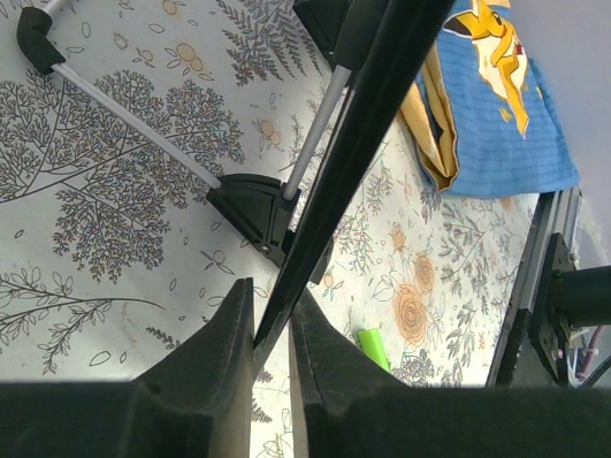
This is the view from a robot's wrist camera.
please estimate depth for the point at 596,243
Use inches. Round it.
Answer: I'd say 32 inches.
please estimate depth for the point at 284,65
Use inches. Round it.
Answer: I'd say 12 inches.
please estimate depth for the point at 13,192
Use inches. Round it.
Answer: I'd say 7 inches.
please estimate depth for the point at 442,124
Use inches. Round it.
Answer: I'd say 16 inches.
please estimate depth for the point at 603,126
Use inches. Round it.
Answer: I'd say 29 inches.
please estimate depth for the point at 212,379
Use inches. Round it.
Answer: I'd say 3 inches.
